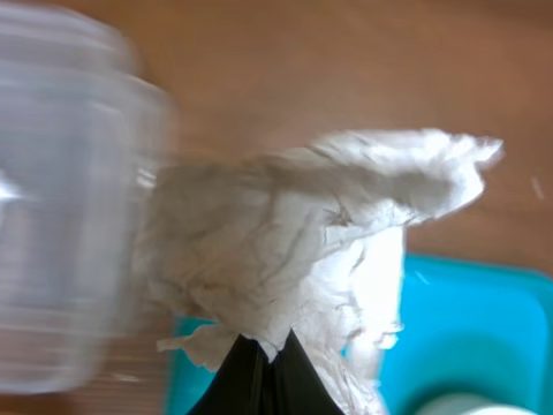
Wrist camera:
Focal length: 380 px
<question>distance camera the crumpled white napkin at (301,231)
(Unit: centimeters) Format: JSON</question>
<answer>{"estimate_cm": 27.6}</answer>
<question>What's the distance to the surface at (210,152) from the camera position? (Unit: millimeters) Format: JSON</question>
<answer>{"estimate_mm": 287}</answer>
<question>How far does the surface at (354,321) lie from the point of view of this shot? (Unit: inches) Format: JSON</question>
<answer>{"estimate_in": 11.2}</answer>
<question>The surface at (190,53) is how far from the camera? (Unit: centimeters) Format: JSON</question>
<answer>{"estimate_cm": 28.7}</answer>
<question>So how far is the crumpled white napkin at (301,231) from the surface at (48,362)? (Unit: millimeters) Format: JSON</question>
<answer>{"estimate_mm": 213}</answer>
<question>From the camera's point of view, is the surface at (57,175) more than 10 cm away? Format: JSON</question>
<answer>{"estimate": true}</answer>
